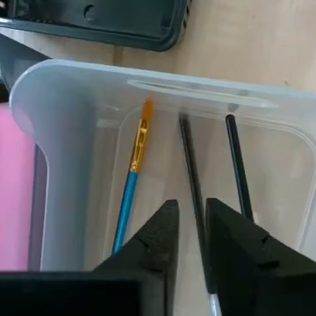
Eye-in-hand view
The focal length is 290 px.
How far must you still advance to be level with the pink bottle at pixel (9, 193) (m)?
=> 0.036 m.
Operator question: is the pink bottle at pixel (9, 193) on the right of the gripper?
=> no
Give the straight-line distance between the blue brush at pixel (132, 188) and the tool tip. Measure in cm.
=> The blue brush at pixel (132, 188) is 7.7 cm away.
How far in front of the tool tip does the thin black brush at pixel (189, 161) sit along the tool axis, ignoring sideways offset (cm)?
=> That'd be 6.4 cm.
